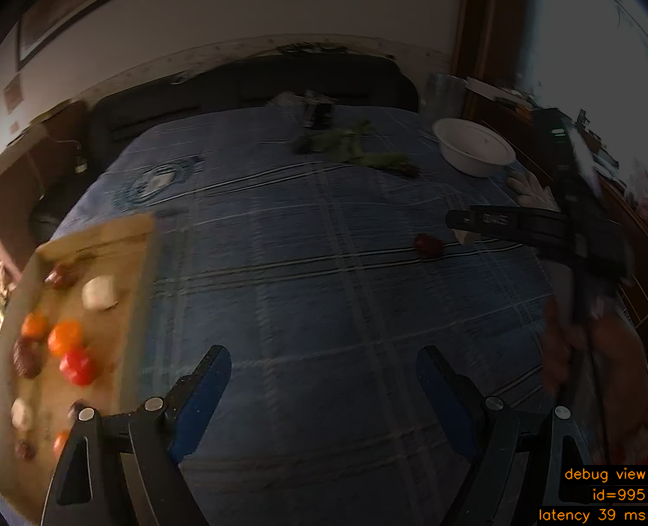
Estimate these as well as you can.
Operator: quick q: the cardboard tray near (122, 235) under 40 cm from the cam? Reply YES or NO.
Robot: YES
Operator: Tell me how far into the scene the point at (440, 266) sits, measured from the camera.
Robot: About 23.7 cm
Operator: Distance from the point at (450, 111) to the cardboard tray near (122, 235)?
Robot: About 58.1 cm
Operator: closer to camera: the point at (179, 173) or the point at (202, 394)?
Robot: The point at (202, 394)
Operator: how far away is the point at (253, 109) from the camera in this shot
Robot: About 55.1 cm
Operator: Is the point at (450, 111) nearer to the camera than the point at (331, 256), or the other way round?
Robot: The point at (331, 256)
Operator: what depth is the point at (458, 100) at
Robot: About 41.2 cm
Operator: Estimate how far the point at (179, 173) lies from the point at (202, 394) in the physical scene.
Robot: About 36.3 cm
